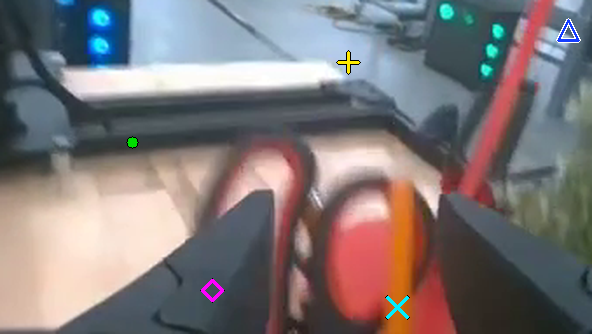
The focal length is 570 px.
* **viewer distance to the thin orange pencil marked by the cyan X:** 170 mm
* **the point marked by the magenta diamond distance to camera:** 68 mm
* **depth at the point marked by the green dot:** 465 mm
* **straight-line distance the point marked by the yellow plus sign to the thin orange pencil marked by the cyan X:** 3116 mm
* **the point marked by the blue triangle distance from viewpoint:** 3131 mm
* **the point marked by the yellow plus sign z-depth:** 3207 mm
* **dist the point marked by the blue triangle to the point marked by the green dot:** 3239 mm
